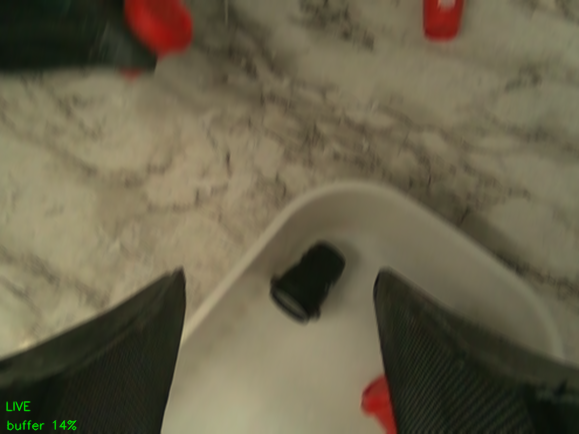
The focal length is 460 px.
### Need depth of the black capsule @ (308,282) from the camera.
10.4 inches

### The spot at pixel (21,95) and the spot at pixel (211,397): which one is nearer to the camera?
The spot at pixel (211,397)

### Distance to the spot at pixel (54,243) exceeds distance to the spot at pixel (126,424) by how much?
8.7 inches

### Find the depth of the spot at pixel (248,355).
11.1 inches

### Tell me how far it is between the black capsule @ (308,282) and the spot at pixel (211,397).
3.7 inches

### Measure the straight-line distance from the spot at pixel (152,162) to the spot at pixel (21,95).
4.8 inches

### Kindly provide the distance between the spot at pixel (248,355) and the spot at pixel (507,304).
6.0 inches

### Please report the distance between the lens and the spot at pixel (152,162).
12.9 inches

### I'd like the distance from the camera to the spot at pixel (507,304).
9.4 inches

